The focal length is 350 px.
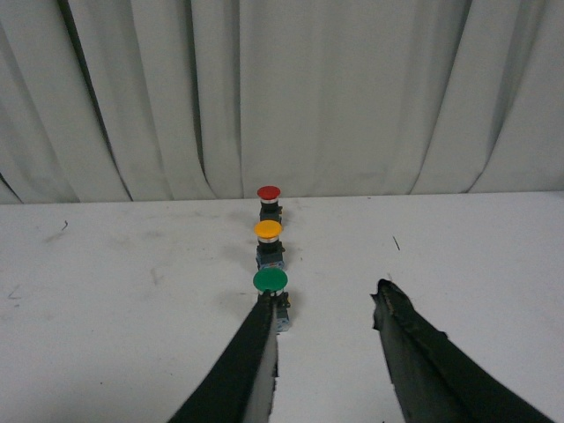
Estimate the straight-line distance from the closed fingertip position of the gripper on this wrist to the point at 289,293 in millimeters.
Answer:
381

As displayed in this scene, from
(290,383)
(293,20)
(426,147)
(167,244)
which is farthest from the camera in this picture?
(426,147)

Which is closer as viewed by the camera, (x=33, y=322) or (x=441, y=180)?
(x=33, y=322)

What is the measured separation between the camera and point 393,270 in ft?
1.66

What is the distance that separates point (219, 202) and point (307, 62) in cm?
31.0

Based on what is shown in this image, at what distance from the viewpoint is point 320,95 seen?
57.1 centimetres

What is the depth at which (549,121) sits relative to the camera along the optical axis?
589 mm

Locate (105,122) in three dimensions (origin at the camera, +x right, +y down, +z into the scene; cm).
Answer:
(-29.7, -15.6, 58.5)

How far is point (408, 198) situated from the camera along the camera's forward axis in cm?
68.7

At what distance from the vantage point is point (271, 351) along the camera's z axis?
87 mm

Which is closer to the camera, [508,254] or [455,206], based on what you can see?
[508,254]

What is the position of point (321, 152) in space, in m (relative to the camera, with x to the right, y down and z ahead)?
(0.070, -0.115, 0.634)

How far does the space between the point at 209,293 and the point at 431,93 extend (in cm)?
47.1

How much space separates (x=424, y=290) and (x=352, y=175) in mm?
271

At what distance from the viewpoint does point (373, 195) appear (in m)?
0.70

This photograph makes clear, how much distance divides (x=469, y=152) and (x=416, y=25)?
0.800 feet

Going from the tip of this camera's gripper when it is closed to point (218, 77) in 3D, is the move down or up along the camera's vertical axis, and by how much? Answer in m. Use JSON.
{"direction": "up", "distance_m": 0.239}

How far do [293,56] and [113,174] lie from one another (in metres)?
0.40

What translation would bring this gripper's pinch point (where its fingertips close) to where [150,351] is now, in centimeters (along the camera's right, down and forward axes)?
(-15.9, 13.2, 29.8)

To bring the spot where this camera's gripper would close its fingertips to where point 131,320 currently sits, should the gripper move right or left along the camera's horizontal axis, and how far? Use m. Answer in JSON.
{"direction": "left", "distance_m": 0.197}

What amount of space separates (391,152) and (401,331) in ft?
1.96

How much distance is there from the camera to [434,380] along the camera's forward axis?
0.219 feet

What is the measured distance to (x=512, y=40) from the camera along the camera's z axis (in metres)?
0.53

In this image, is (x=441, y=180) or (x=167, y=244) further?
(x=441, y=180)

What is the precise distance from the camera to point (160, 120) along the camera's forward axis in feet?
1.91

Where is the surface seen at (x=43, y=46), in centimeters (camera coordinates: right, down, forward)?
(-35.8, -25.5, 52.2)

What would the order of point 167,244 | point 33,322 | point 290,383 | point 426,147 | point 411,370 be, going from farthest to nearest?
point 426,147
point 167,244
point 33,322
point 290,383
point 411,370
